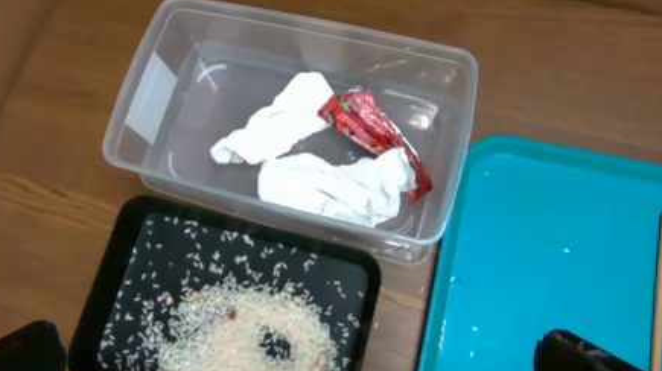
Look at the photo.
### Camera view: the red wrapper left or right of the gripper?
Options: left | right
right

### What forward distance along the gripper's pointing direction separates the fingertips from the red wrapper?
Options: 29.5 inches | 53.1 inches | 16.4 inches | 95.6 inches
16.4 inches

